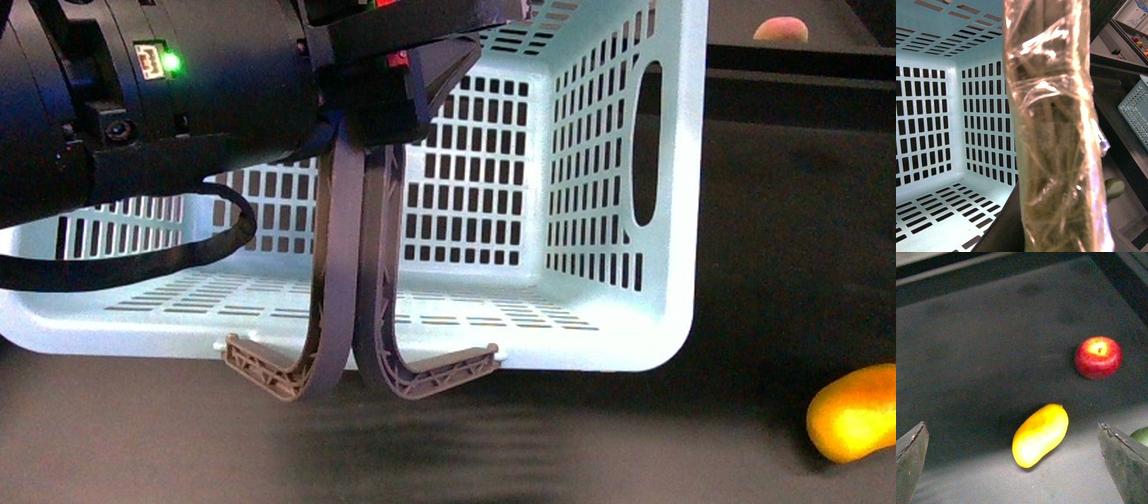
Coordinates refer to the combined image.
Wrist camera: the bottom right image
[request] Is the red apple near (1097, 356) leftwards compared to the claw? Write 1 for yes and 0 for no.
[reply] 0
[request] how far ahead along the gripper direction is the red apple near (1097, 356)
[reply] Approx. 10.8 inches.
